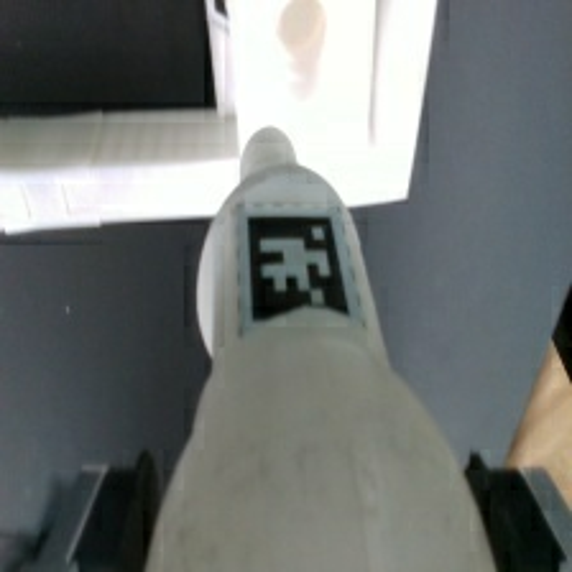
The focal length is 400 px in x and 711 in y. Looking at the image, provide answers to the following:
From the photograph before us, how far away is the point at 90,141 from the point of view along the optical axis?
0.712 ft

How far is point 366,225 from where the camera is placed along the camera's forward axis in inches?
10.81

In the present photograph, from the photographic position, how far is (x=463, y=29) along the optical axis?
228 millimetres

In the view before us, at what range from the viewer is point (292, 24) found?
0.556 ft

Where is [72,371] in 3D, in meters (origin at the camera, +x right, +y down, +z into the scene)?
(-0.162, 0.038, 0.303)

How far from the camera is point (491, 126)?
0.254m

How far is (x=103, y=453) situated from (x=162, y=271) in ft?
0.425

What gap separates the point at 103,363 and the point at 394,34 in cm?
24.1

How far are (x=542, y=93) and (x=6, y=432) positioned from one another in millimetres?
411

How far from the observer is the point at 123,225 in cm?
25.9

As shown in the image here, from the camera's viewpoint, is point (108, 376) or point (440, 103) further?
point (108, 376)

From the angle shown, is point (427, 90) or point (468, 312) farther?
point (468, 312)

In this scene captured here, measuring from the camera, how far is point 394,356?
32.7cm

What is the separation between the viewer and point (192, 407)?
329mm

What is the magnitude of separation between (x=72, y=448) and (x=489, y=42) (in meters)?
0.349

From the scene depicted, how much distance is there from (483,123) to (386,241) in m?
0.072

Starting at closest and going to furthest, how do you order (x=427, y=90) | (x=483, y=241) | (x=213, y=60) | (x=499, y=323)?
(x=213, y=60)
(x=427, y=90)
(x=483, y=241)
(x=499, y=323)

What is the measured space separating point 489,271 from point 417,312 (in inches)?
2.11

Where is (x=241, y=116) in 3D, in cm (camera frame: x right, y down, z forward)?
(-2.1, -4.1, 17.6)

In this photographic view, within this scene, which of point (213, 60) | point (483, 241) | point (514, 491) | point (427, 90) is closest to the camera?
point (514, 491)

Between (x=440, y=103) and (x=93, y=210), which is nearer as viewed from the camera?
(x=93, y=210)

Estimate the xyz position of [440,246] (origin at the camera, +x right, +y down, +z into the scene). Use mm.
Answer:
(107, -14, 287)

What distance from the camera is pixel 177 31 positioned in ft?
0.706
